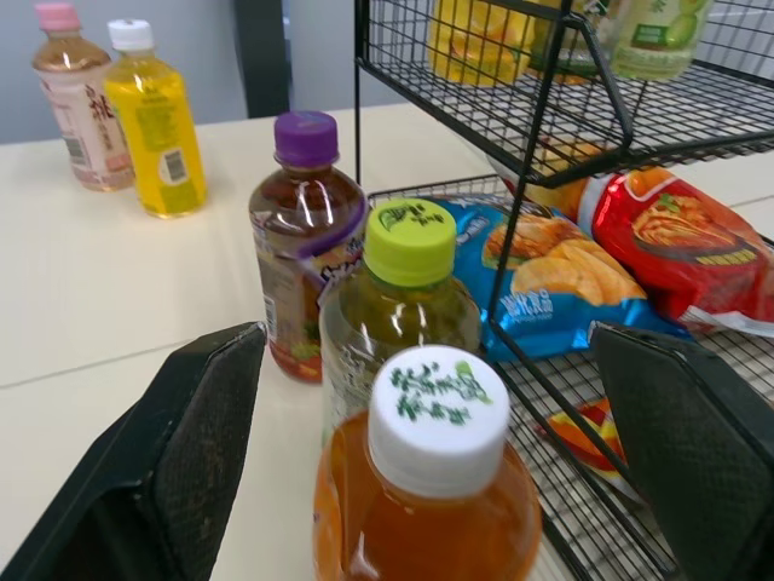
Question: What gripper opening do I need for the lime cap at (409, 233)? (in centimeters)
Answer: 2.9 centimeters.

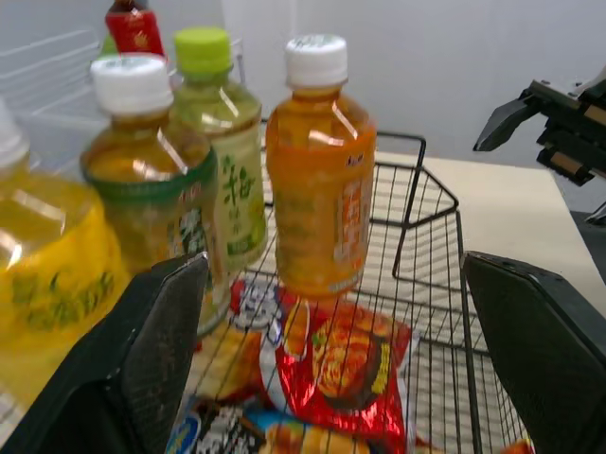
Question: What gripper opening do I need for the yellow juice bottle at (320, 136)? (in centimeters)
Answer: 6.0 centimeters.

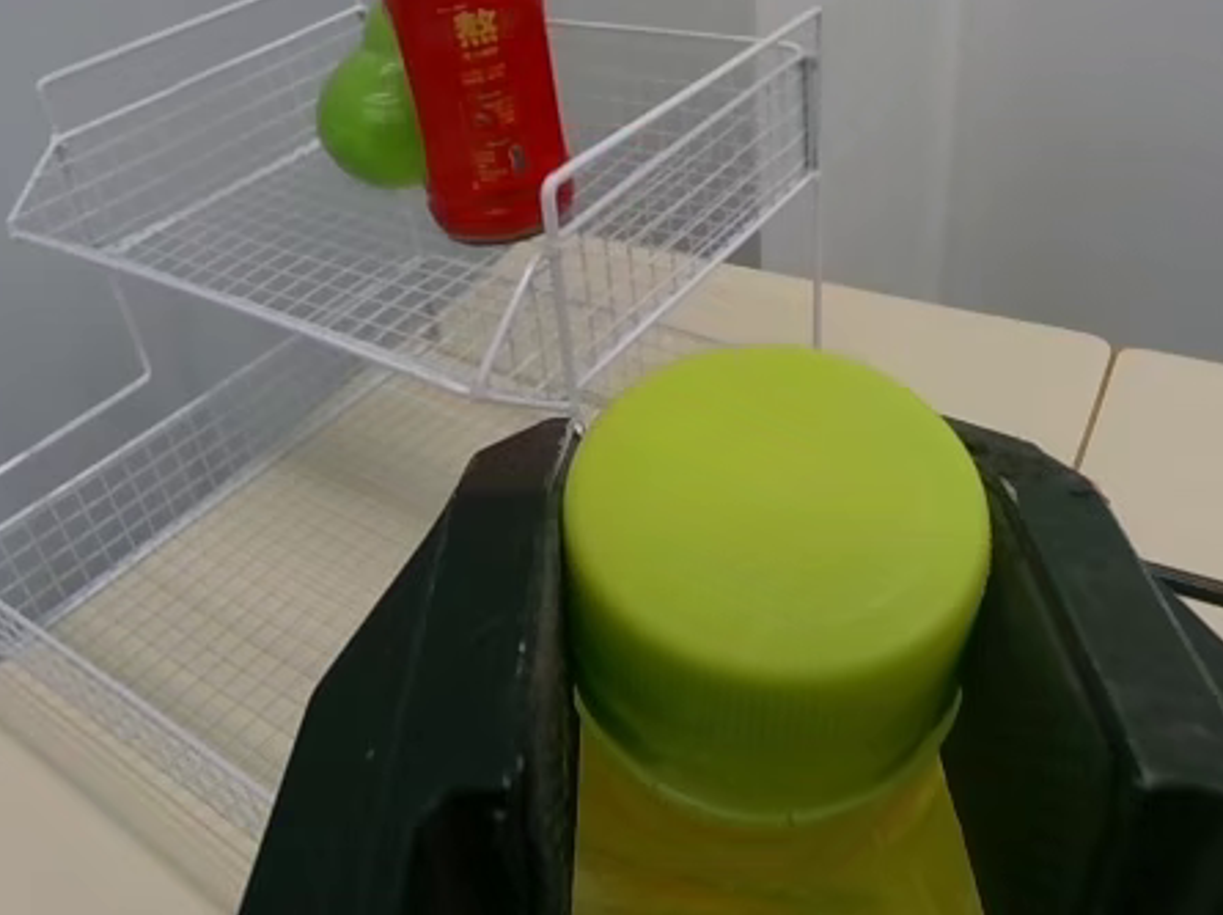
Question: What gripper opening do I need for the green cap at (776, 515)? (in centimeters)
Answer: 2.8 centimeters.

